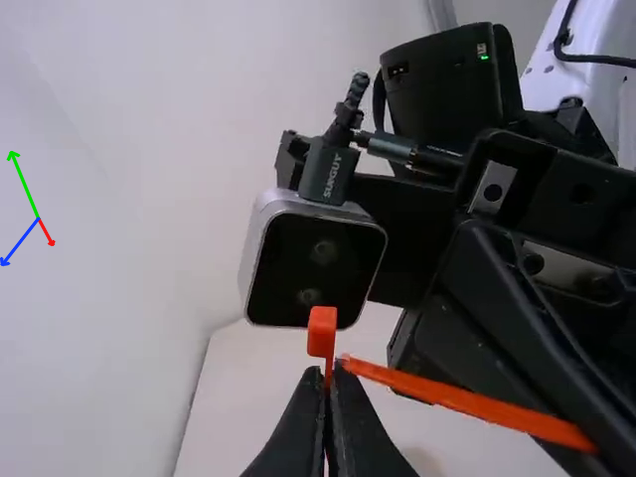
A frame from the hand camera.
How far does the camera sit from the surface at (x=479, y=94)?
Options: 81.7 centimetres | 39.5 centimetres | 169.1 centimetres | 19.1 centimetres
19.1 centimetres
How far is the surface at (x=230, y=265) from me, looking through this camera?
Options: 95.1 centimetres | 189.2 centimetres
95.1 centimetres
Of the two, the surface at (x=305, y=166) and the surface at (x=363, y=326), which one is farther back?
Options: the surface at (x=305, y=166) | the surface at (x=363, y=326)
the surface at (x=363, y=326)
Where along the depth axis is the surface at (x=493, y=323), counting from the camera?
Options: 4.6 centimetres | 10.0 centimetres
10.0 centimetres
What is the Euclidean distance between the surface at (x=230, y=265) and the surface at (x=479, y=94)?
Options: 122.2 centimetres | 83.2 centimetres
83.2 centimetres
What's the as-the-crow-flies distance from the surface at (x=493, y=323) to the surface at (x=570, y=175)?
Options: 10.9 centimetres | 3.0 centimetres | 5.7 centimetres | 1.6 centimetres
5.7 centimetres
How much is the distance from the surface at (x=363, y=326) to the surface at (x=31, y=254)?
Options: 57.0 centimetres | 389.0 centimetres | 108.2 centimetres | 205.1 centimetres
57.0 centimetres
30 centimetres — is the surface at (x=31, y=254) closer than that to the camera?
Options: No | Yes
No
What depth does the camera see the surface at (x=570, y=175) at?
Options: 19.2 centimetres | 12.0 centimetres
12.0 centimetres
